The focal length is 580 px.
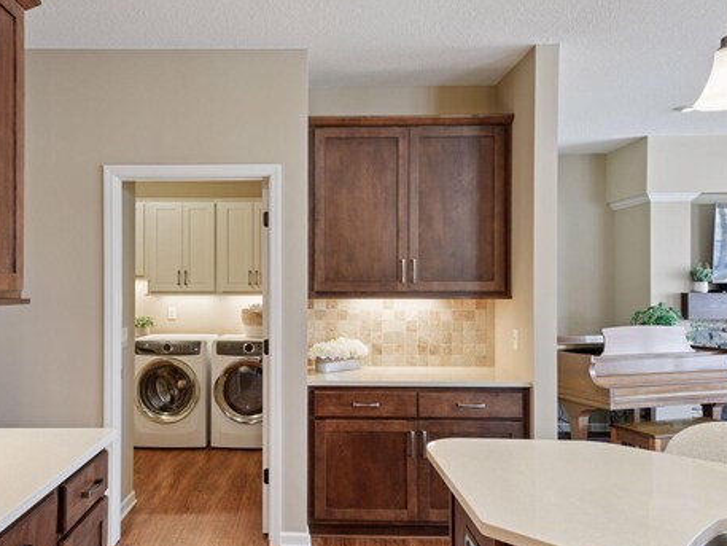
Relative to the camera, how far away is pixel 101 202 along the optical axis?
9.82ft

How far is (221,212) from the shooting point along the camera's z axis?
201 inches

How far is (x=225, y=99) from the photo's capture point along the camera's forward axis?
307 cm

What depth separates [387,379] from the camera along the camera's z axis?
3.15m

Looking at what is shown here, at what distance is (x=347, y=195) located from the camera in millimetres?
3390

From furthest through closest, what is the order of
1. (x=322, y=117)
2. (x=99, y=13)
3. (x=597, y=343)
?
(x=597, y=343) > (x=322, y=117) > (x=99, y=13)

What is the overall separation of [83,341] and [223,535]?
129cm

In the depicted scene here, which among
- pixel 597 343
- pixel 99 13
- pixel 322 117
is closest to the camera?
pixel 99 13

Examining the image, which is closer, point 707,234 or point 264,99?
point 264,99

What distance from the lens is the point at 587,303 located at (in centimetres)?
548

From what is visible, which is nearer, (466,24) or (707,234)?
(466,24)

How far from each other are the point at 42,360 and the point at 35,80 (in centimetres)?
148

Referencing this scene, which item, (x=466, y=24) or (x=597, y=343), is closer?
(x=466, y=24)

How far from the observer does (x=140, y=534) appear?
10.0ft

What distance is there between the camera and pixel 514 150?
3371 mm

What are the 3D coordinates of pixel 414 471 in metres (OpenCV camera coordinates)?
(0.27, 1.07, 3.08)

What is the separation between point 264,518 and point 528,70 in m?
2.81

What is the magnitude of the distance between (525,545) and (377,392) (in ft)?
6.56

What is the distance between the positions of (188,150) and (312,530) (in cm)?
216

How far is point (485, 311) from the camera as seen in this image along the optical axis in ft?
12.3

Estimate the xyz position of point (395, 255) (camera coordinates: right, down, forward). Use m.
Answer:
(0.18, -0.10, 3.39)

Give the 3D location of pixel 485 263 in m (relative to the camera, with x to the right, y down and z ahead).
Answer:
(0.71, -0.05, 3.41)

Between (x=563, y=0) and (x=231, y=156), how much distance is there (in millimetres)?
1738
